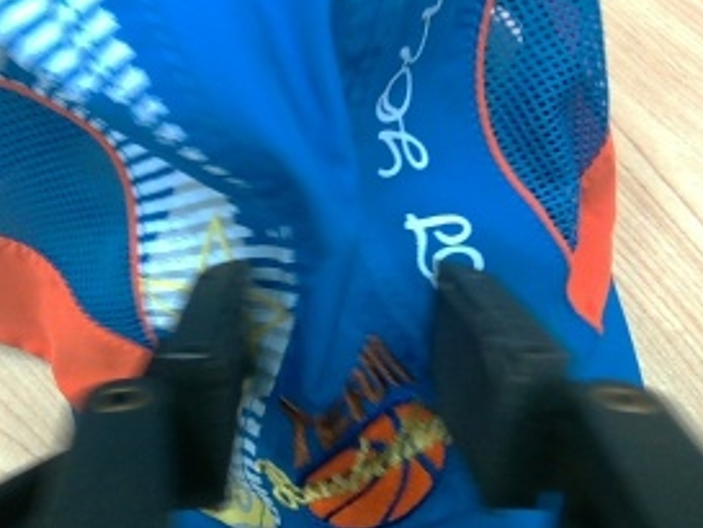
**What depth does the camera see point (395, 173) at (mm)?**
Roughly 99mm from the viewpoint.

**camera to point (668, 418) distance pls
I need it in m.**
About 0.067m.

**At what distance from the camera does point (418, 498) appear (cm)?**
Maybe 9.7cm.

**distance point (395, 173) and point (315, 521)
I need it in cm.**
My estimate is 6.6cm.

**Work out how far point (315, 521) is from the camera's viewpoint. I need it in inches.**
That's 4.1in.

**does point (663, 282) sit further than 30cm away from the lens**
nope

